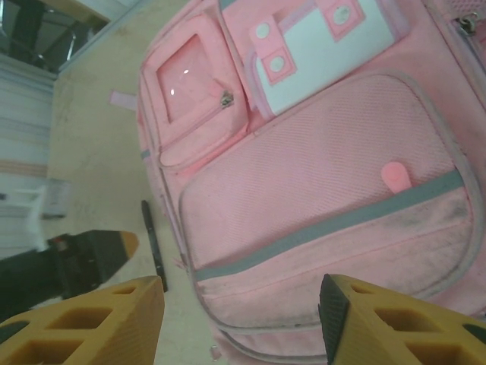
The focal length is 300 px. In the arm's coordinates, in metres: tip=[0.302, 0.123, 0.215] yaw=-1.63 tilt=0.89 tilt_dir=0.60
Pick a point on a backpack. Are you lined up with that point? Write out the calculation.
Backpack: at (313, 129)
Spot straight below the gripper: (364, 267)
Offset right in the picture ≈ -0.025 m
Offset up in the picture ≈ 0.098 m
Picture right, in the arm's axes = (cos(yaw), sin(yaw)) = (cos(-1.63), sin(-1.63)) = (-0.059, -0.998)
Picture up, in the arm's axes = (-sin(yaw), cos(yaw)) = (0.998, -0.059)
Move = offset right × picture right + offset up × picture up = -0.025 × (-0.059, -0.998) + 0.098 × (0.998, -0.059) = (0.099, 0.019) m
Goal = tip + move = (0.302, 0.123) + (0.099, 0.019) = (0.401, 0.142) m
Distance to move = √(0.099² + 0.019²) = 0.101 m
Lined up (within 0.02 m)? 0.101 ≥ 0.02, so no
